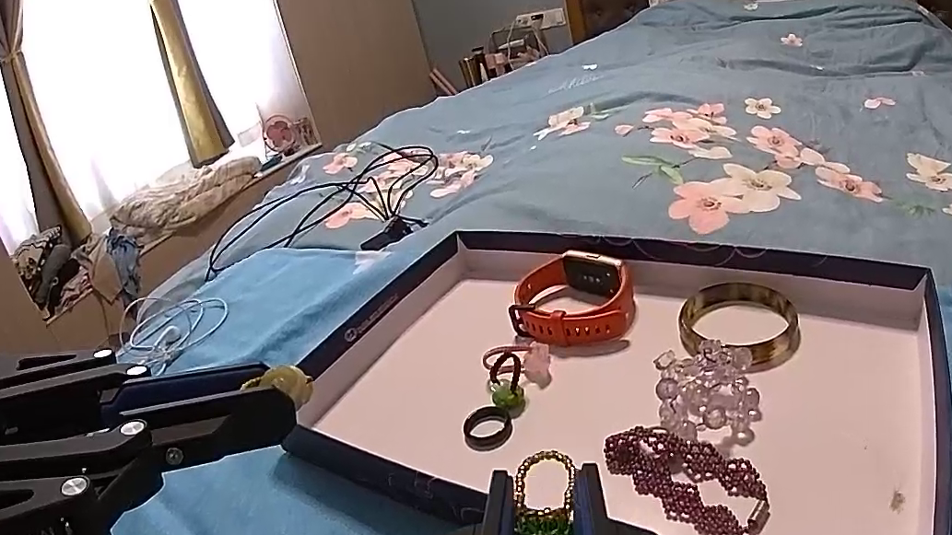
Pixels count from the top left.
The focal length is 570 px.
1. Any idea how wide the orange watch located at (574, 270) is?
I'd say 7 cm.
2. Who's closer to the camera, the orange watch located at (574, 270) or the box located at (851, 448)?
The nearer one is the box.
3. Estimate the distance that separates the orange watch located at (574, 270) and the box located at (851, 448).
Just about 19 cm.
